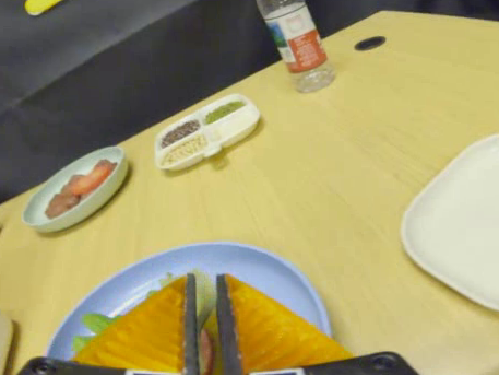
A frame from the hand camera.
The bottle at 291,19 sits 40.3 cm from the camera.
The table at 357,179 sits 28.6 cm from the camera.
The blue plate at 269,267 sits 21.8 cm from the camera.
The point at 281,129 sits 43.5 cm from the camera.
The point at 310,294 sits 18.0 cm from the camera.
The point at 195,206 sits 36.9 cm from the camera.
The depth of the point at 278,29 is 41.8 cm.
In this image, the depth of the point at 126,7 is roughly 64.3 cm.
